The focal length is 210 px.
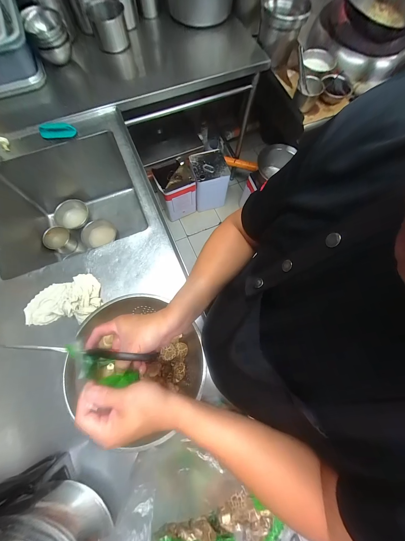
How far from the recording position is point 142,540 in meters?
0.300

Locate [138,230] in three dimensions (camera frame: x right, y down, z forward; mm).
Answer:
(-343, -216, 1145)

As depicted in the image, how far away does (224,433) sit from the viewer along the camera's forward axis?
0.291m

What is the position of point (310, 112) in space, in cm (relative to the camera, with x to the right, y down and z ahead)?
(51.6, -75.1, 101.6)

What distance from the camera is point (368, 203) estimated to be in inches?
7.52

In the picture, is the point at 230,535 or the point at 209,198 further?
the point at 209,198

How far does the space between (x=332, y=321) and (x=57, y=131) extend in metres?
1.152

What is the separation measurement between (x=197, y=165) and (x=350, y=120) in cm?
135.2

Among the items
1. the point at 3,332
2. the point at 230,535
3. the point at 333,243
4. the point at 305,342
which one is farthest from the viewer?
the point at 3,332

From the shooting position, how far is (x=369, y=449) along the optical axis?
0.187 metres

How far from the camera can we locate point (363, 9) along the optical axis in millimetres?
1102

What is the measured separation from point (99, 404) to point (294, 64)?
161.0 centimetres

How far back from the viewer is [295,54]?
3.529 ft

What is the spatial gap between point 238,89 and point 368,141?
1283 mm

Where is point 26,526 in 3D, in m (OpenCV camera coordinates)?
(-0.299, 0.434, 0.361)

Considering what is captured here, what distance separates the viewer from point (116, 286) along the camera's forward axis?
694 millimetres

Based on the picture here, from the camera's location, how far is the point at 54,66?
3.406 ft

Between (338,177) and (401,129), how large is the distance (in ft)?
0.176

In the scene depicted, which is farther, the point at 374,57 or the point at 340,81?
the point at 374,57

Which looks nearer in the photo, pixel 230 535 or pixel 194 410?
pixel 194 410

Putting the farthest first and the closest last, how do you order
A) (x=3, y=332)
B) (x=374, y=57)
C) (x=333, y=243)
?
(x=374, y=57), (x=3, y=332), (x=333, y=243)

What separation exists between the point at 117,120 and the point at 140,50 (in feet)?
1.804

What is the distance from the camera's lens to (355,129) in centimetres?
20.5
